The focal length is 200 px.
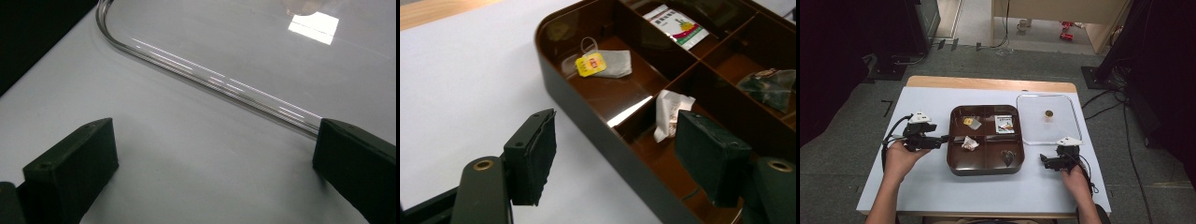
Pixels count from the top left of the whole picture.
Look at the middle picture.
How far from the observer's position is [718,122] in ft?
0.737

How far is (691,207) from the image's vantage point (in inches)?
7.07

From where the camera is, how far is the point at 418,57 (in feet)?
0.767

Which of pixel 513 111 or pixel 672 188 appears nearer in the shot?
pixel 672 188

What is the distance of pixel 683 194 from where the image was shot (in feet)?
0.607

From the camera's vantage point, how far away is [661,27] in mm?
281

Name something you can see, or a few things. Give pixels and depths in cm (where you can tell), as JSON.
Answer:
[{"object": "dark clear-wrapped bag", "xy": [769, 86]}, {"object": "printed sachet", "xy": [678, 25], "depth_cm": 28.6}, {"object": "crumpled white packet", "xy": [671, 112], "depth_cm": 17.8}, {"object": "yellow tag", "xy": [591, 64], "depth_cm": 23.8}]

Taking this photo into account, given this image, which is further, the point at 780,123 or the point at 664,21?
the point at 664,21

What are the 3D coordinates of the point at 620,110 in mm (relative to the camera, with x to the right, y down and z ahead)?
(25, -2, 221)

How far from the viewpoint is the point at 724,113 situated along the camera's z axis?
21.3 cm

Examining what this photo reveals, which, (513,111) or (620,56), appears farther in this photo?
(620,56)

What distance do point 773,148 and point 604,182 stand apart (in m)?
0.165

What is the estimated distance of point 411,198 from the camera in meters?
0.167

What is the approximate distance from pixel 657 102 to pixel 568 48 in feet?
0.430

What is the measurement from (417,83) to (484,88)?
0.071m

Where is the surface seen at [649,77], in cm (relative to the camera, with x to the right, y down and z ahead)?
(6.3, -4.2, 24.6)

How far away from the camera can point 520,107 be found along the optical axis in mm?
215

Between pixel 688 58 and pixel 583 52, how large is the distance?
0.121 metres
